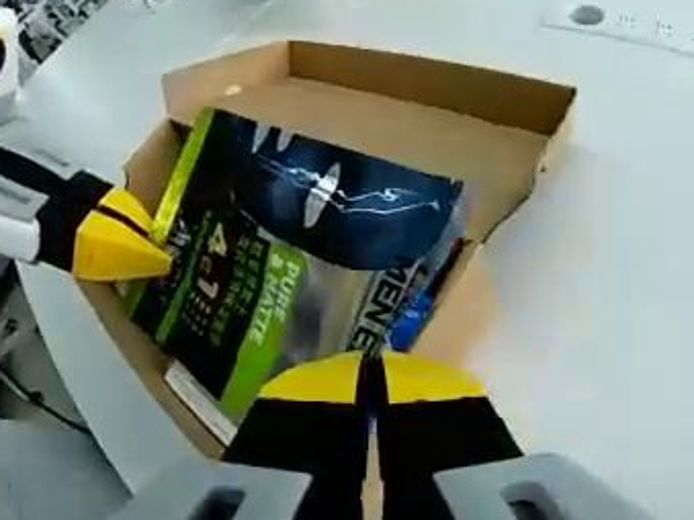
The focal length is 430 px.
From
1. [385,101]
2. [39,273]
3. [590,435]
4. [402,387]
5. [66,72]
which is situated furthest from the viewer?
[66,72]

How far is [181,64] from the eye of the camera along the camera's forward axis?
0.612m

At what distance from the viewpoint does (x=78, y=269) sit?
171mm

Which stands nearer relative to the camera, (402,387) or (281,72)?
(402,387)

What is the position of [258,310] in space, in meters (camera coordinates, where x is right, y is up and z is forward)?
(-0.035, -0.021, 0.168)

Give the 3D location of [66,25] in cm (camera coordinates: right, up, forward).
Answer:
(-361.2, 267.0, 396.5)

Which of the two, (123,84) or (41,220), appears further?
(123,84)

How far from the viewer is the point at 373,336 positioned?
137 millimetres

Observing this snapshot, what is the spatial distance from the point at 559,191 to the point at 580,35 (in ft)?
0.633

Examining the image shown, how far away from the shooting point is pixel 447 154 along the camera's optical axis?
0.262 metres

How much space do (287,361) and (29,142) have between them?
0.593ft

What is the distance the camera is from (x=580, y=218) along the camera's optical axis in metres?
0.262

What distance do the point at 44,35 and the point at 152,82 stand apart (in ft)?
17.231

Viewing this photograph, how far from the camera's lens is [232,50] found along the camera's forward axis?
0.563 meters

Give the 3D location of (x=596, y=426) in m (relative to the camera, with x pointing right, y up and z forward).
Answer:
(0.135, -0.102, 0.202)

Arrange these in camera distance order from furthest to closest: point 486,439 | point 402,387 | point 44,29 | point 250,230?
point 44,29
point 250,230
point 402,387
point 486,439

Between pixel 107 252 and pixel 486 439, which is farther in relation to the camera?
pixel 107 252

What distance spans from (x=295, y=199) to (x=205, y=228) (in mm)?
51

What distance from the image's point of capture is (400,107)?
1.100 ft

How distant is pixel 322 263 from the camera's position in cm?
15.2

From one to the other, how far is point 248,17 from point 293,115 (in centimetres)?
41.0

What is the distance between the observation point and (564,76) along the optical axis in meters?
0.320

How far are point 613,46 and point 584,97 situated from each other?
82 millimetres
